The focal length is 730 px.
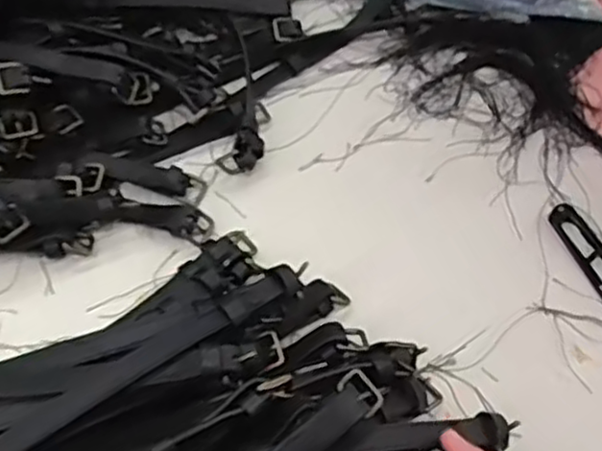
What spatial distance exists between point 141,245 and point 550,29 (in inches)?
12.93

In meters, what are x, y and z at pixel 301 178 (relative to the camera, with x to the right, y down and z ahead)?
(0.000, -0.032, 0.502)

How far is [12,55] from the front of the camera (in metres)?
0.481

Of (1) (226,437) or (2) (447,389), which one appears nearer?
(1) (226,437)

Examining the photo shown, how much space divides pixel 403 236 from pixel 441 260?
0.030 metres

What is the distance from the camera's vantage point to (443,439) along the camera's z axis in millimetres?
351

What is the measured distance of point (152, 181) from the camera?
48.5 cm

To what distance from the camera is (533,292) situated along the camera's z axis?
1.450ft

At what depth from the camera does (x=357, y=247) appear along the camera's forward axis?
0.475m

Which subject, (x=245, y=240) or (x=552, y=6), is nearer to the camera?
(x=245, y=240)

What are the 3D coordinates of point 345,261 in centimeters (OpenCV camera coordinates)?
(2.8, 2.3, 46.9)

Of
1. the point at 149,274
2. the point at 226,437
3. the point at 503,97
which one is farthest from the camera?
the point at 503,97

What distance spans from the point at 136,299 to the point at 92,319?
0.028 m

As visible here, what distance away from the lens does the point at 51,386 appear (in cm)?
35.2

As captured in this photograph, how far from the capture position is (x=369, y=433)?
0.351 meters

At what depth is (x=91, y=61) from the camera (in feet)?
1.585

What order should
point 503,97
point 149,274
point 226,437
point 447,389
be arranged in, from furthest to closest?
point 503,97
point 149,274
point 447,389
point 226,437

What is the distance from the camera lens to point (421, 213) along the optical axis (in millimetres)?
486

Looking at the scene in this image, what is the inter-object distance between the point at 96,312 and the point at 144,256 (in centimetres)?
4.5

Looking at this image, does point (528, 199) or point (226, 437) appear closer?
point (226, 437)

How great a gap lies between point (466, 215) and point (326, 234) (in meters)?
0.093

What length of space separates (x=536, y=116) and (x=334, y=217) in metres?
0.158

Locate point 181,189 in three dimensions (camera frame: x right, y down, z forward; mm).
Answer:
(-79, -24, 488)
